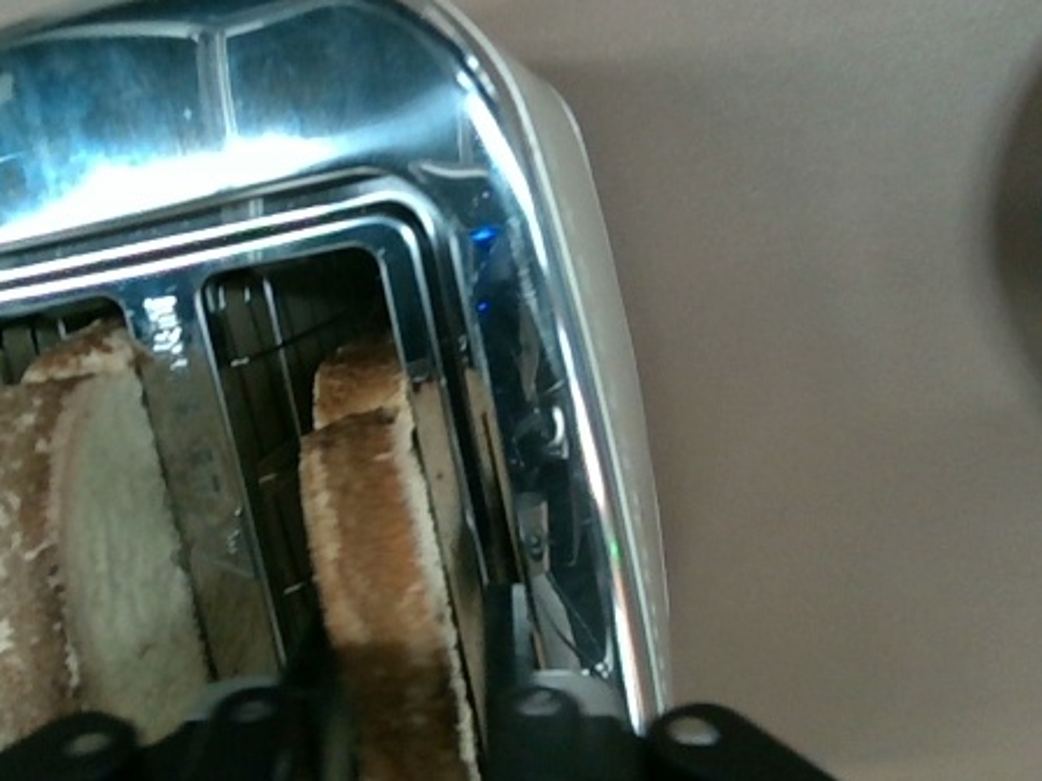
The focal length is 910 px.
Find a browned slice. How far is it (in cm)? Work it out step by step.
Location: (385, 611)
Edges: (322, 610), (445, 585)
Span in the image = sqrt((445 - 322)^2 + (610 - 585)^2) = 126 px
Physical span ≈ 1.9 cm
Distance = focal length * physical span / span in the image = 910 * 1.9 / 126 = 13.7 cm
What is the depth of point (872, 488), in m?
0.334
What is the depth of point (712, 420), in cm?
34.0
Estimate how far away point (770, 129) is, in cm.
32.3
